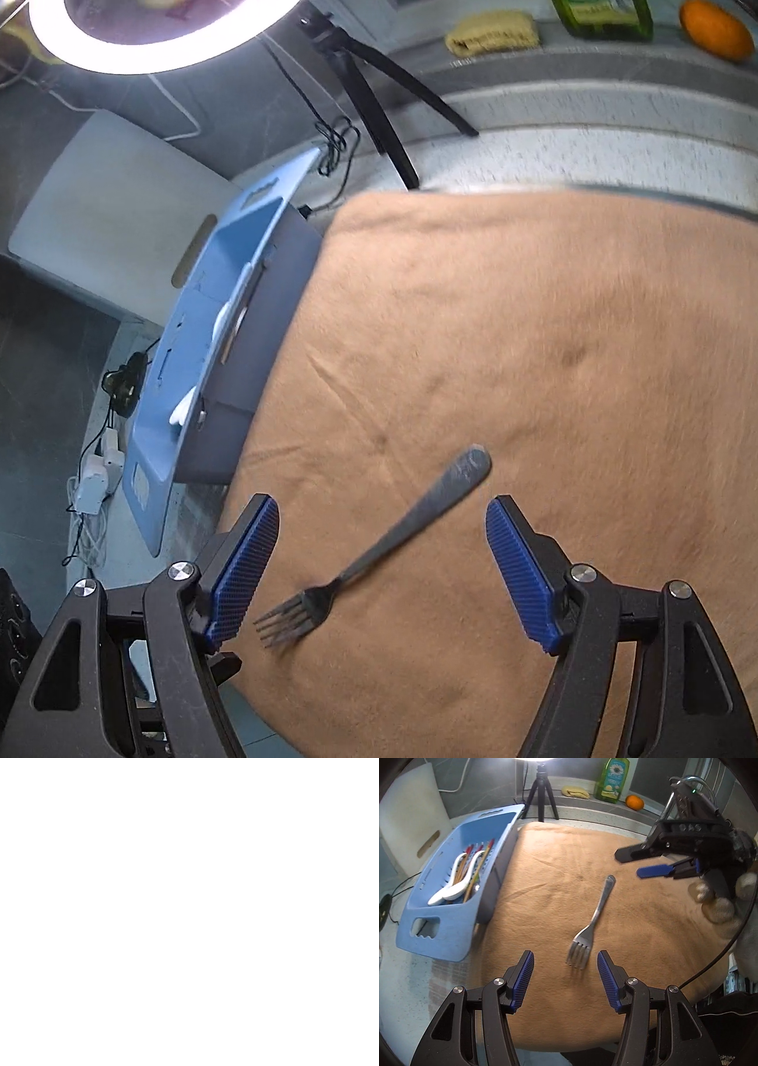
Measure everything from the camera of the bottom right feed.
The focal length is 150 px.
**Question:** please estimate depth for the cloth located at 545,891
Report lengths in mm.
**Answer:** 212 mm.

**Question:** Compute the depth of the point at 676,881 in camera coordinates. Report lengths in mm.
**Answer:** 274 mm.

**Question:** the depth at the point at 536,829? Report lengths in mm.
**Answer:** 298 mm.

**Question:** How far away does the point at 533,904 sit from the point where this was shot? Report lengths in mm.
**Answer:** 197 mm.

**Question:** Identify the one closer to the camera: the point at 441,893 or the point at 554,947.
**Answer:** The point at 554,947.

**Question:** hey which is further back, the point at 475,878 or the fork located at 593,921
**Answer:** The point at 475,878.

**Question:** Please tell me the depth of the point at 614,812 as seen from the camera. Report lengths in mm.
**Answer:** 408 mm.

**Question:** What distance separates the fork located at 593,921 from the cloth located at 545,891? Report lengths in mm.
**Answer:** 84 mm.

